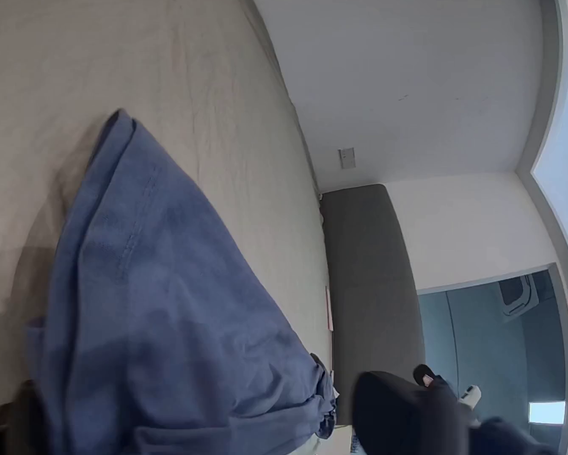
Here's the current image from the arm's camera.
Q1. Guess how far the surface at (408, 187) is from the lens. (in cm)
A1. 167.4 centimeters

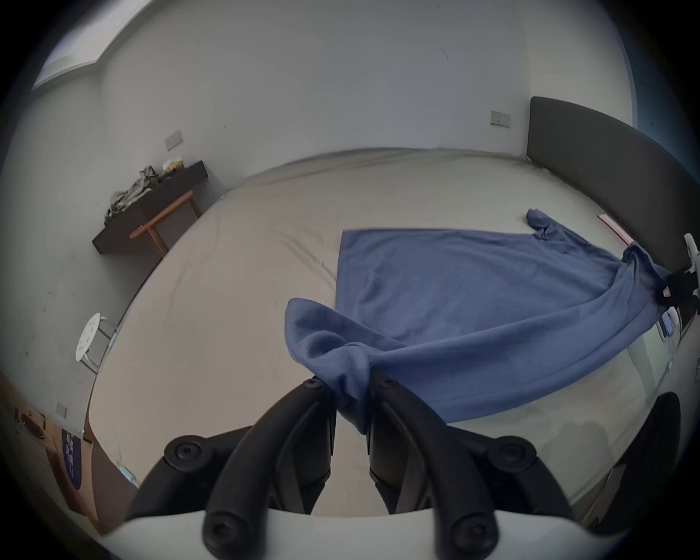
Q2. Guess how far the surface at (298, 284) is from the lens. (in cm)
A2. 35.9 centimeters

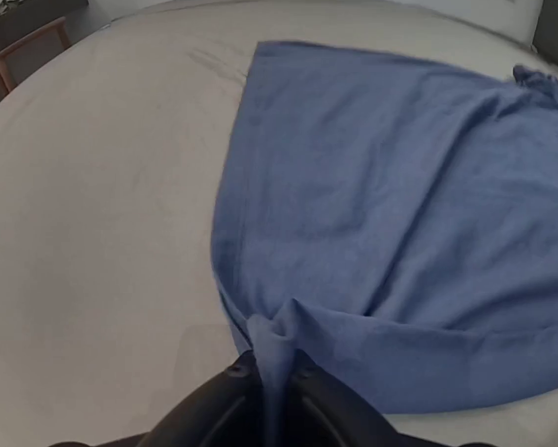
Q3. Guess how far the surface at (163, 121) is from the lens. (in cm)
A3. 25.4 centimeters

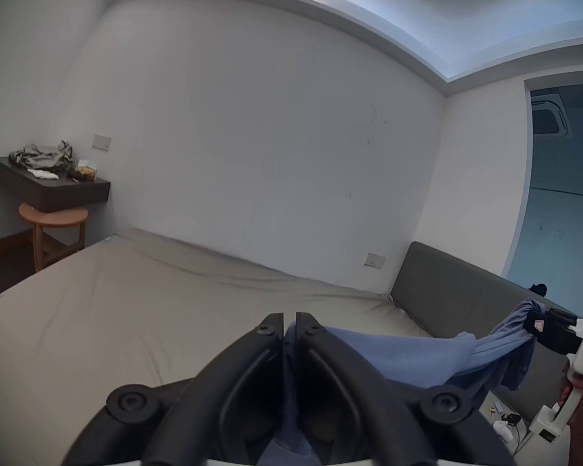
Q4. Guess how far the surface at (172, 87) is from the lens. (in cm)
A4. 105.5 centimeters

